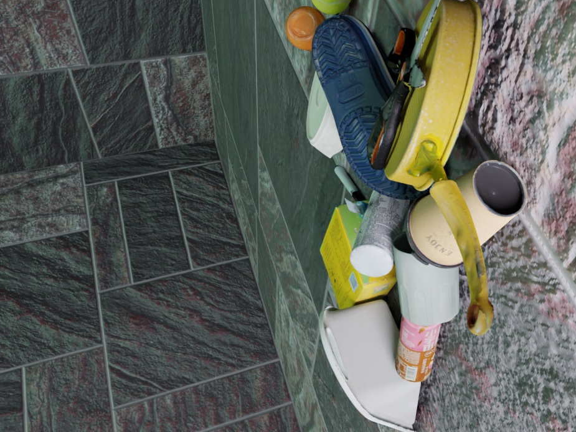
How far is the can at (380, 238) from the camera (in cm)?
79.6
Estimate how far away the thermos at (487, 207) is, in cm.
61.4
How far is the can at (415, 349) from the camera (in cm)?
85.7
